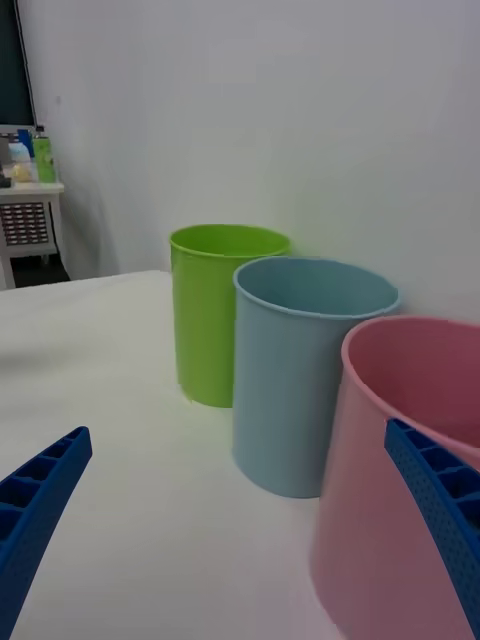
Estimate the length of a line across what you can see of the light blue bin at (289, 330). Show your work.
Real size ~ 26.3 cm
Edge pixels: (314, 496), (316, 259)
Apparent size = sqrt((316 - 314)**2 + (496 - 259)**2) = 237 px
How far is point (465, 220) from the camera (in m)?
0.348
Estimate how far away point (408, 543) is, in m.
0.241
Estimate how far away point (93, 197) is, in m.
1.737
